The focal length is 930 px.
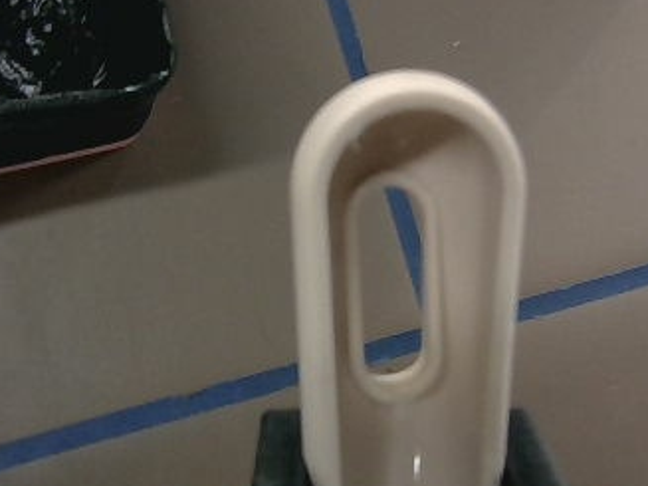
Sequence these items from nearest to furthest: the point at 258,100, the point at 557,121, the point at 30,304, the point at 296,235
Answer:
the point at 296,235 → the point at 30,304 → the point at 258,100 → the point at 557,121

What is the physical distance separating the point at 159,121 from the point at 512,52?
166 mm

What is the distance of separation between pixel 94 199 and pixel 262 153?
2.88 inches

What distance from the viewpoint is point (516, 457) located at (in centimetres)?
13.8

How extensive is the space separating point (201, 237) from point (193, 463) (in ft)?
0.30

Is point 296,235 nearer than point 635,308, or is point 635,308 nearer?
point 296,235

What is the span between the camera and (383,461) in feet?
0.50

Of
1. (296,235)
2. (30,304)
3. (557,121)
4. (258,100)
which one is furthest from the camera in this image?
(557,121)

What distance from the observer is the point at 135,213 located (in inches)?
15.22

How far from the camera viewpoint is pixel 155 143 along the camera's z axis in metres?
0.39

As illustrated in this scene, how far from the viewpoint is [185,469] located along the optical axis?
37.6cm

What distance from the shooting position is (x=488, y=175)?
12.7 centimetres

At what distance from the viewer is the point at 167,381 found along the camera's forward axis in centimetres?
38.0

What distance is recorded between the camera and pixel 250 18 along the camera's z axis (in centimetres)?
40.8

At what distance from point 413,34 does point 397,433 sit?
30.0 centimetres

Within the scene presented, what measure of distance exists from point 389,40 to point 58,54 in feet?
0.47

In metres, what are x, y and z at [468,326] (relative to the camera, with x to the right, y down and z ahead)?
(0.022, 0.012, 0.138)

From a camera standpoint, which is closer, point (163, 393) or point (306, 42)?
point (163, 393)

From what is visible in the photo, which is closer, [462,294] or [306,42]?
[462,294]

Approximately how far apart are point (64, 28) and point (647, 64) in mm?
269

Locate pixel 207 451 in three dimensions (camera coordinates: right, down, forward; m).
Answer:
(-0.048, 0.085, 0.379)

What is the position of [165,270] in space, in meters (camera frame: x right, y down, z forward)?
(-0.066, 0.011, 0.385)

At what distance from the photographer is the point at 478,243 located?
5.21 inches
